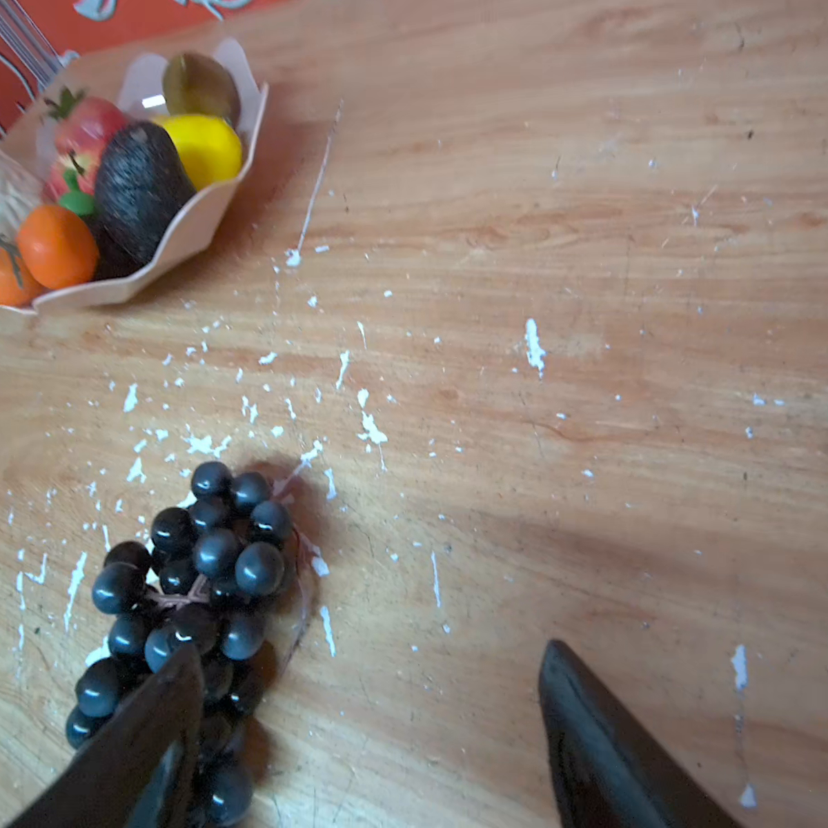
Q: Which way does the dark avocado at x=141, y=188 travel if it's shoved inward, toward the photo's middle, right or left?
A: right
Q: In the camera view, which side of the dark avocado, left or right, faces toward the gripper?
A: right
